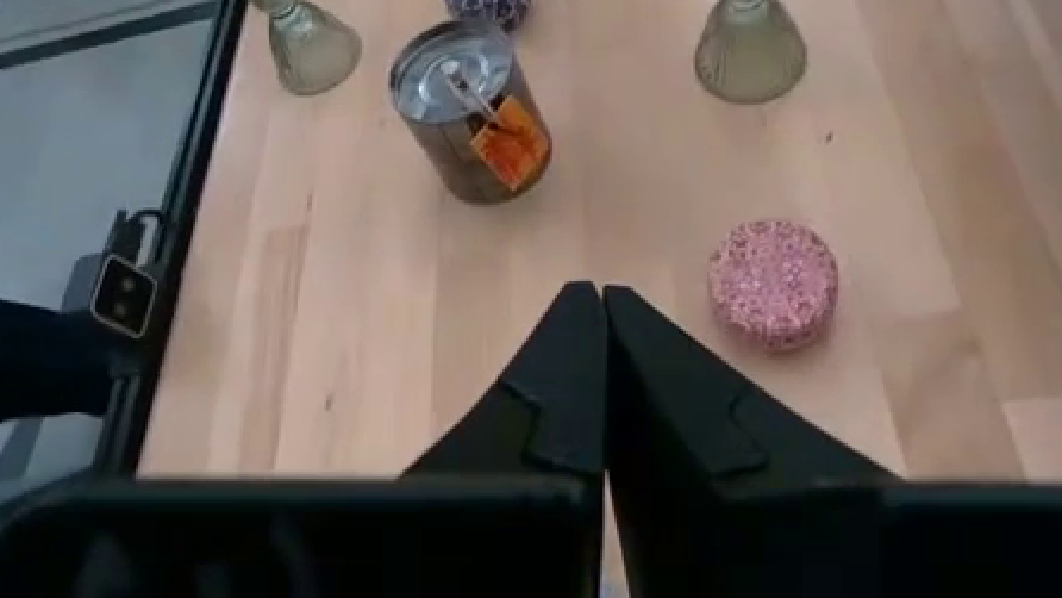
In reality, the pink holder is 59 mm wide.
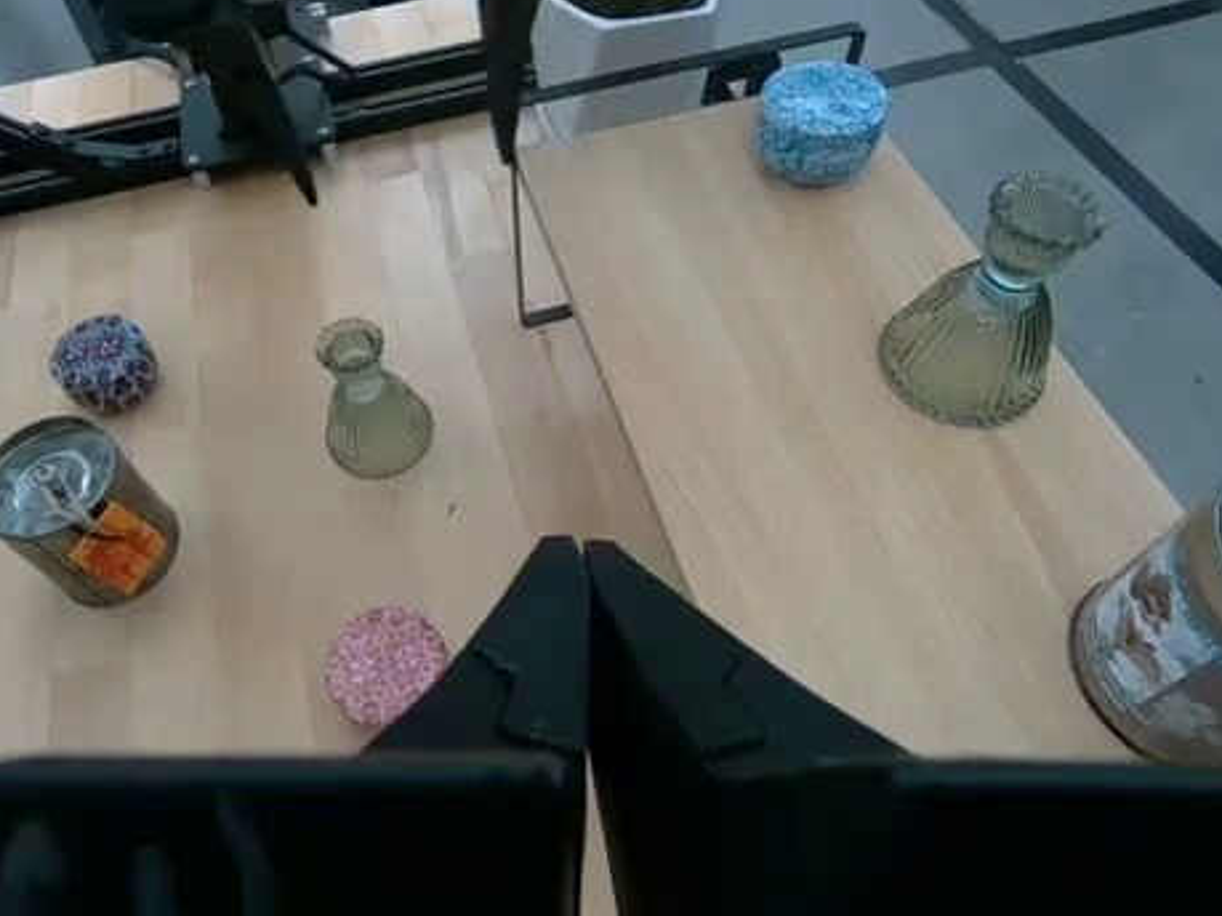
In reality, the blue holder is 60 mm wide.
